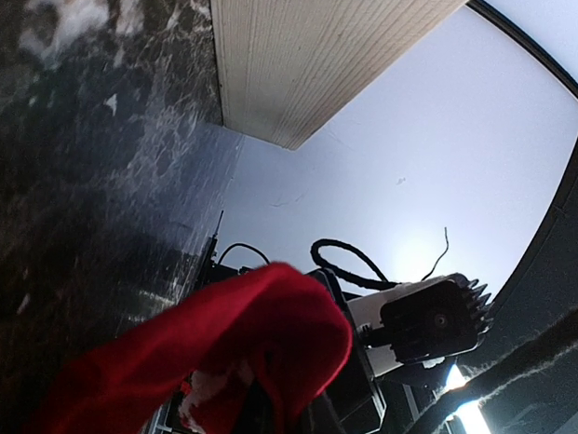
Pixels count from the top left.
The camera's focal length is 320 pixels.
Query: Who's closer to the camera, the point at 548,230 or the point at 255,422?
Options: the point at 548,230 | the point at 255,422
Result: the point at 255,422
Query: How far away from the viewer does the point at 175,193 sit?
Options: 131 mm | 283 mm
Result: 131 mm
Query: Say which is nearer to the lens: the point at 355,62 or the point at 471,86.
Options: the point at 471,86 | the point at 355,62
Result: the point at 355,62
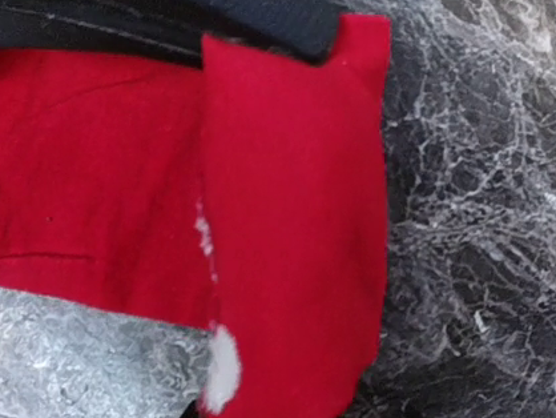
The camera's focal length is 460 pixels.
Query: Who's closer to the camera, the point at 283,48 or the point at 403,135?
Options: the point at 403,135 | the point at 283,48
Result: the point at 283,48
Query: How far away from the viewer does the point at 69,195 sit?
Options: 104 mm | 173 mm
Result: 104 mm
Query: Say which is nearer to the lens: the point at 246,140 or the point at 113,161.
Options: the point at 246,140 | the point at 113,161
Result: the point at 246,140
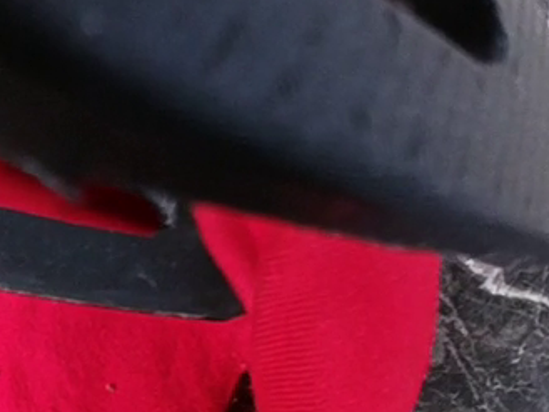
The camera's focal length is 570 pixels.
Query: Who's closer to the camera, the point at 539,404 or the point at 379,382?
Options: the point at 539,404 | the point at 379,382
Result: the point at 379,382
Query: How far away from the viewer does the point at 227,92 sit? A rough figure will do.
Result: 22 mm
Query: Say which is nearer to the lens: the point at 439,57 or the point at 197,379.
Options: the point at 197,379 | the point at 439,57
Result: the point at 439,57
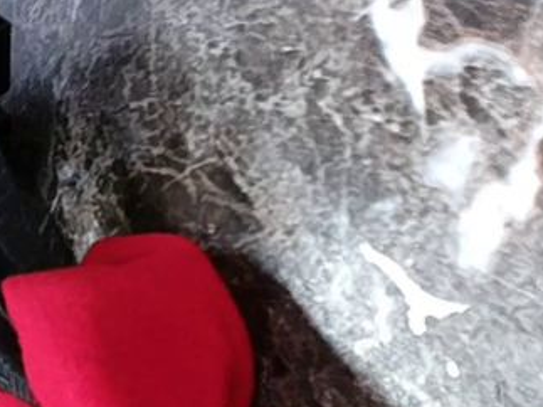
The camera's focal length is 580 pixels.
Query: How far away from the viewer does the point at 229,88 sit?
Options: 104 mm | 204 mm | 785 mm | 400 mm
Result: 104 mm
